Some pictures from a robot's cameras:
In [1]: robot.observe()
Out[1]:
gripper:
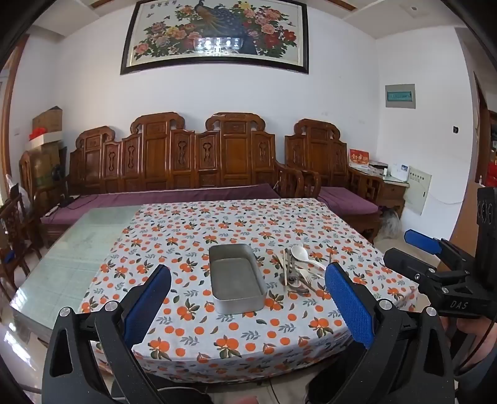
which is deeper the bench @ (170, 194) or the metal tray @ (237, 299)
The bench, by depth.
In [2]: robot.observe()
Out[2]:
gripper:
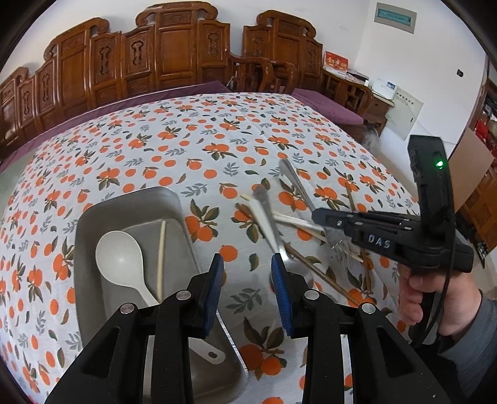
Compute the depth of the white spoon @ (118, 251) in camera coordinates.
Approximately 16.5 cm.
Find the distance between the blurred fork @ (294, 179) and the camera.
30.9 cm or so.
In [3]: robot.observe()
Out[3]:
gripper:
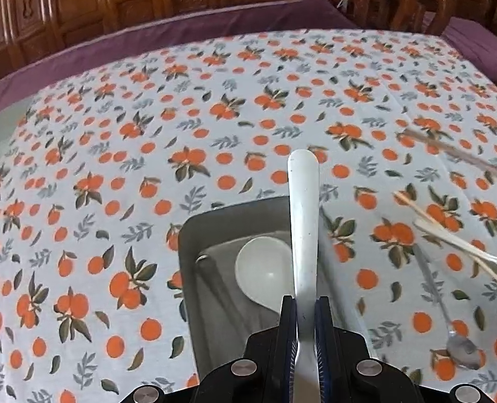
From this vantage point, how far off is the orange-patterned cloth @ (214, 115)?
The camera is 44.7 cm from the orange-patterned cloth @ (214, 115).
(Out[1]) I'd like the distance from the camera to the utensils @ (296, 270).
53.3 cm from the camera.
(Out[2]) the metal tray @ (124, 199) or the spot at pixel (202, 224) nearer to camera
Going with the metal tray @ (124, 199).
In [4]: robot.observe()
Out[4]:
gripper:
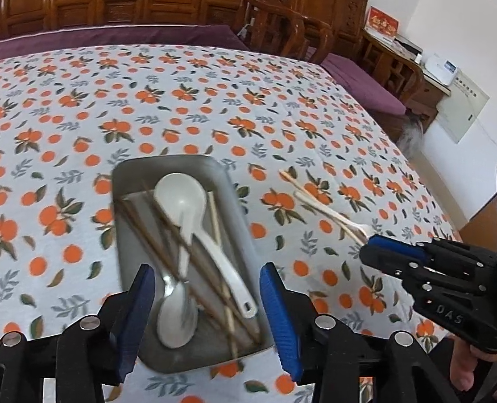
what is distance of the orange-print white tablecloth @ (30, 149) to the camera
I'd estimate 29.2 cm.
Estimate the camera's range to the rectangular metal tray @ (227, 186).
I'd estimate 29.2 cm.
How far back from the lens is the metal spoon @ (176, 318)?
I'd estimate 21.0 cm.
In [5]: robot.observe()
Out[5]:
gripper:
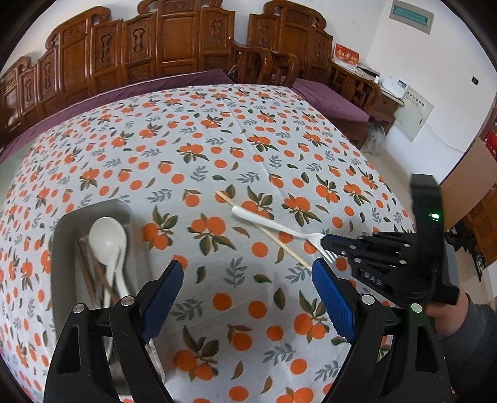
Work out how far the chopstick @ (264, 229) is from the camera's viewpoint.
Depth: 25.6 cm.
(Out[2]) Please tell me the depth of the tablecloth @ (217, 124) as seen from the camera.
Maybe 40.6 cm.
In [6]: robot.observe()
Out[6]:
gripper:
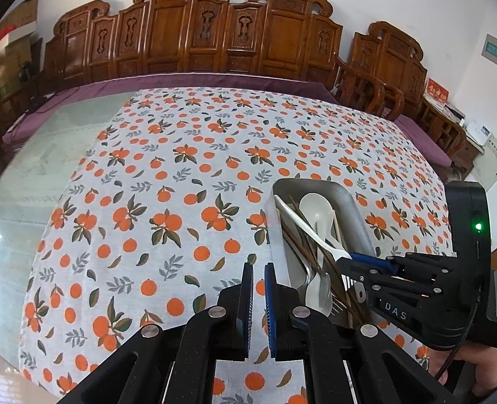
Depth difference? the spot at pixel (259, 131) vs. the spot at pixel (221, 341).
I'd say 41.3 cm.
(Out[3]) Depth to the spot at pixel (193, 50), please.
It's 59.9 cm away.
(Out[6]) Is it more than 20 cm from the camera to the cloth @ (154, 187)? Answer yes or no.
Yes.
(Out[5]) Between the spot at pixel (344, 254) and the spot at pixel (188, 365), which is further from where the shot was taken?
Probably the spot at pixel (344, 254).
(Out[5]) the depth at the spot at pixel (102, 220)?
I'd say 18.9 cm.
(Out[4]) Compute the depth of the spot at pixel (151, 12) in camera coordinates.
Around 98.9 cm.
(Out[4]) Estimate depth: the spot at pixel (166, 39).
It's 92.0 cm away.
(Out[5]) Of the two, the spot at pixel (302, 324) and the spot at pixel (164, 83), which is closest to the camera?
The nearer one is the spot at pixel (302, 324).
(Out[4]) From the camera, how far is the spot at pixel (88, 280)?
Depth: 22.4 cm.
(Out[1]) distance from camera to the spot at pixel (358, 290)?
Around 8.8 cm.
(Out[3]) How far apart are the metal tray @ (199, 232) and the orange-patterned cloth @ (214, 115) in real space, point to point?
Looks like 22.3 cm.
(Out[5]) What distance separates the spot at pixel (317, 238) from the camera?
Depth: 26.1 cm.
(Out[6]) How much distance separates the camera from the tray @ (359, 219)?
I'd say 27.5 cm.
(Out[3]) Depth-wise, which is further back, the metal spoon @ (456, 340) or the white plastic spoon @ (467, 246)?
The farther one is the white plastic spoon.
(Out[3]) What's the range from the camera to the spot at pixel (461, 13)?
About 109.0 cm.
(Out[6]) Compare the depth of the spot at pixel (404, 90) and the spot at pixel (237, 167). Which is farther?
The spot at pixel (404, 90) is deeper.
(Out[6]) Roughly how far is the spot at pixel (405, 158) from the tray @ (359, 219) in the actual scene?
That's roughly 44.9 cm.
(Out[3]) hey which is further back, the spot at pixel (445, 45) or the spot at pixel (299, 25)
The spot at pixel (299, 25) is farther.
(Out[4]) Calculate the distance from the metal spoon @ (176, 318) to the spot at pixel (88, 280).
Just about 9.8 cm.
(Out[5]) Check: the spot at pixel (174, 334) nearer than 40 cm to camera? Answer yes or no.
Yes.
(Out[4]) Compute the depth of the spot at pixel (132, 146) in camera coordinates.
Close to 34.9 cm.
